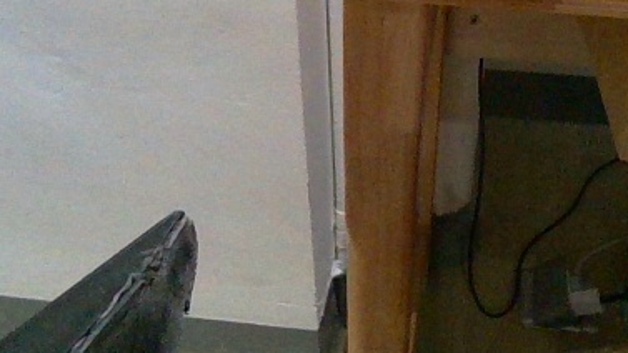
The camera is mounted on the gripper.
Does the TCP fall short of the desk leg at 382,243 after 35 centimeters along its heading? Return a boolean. false
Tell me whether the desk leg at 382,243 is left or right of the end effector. left
